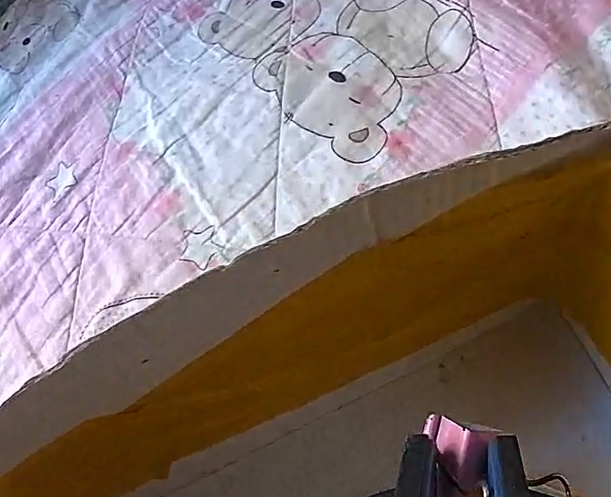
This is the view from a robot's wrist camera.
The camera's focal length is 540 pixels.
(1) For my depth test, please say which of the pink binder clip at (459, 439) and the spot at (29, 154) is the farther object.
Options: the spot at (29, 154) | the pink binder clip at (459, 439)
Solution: the spot at (29, 154)
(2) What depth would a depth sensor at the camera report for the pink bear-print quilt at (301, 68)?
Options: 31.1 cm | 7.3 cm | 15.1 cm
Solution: 31.1 cm
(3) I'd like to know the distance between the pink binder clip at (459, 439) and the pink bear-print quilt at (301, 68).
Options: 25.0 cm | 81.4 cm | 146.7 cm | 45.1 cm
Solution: 25.0 cm
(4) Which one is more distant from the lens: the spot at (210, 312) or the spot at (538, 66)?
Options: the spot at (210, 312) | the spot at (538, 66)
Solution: the spot at (538, 66)
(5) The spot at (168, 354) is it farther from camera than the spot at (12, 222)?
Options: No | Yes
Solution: No
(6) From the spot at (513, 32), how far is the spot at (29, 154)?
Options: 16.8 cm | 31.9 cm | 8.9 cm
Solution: 31.9 cm
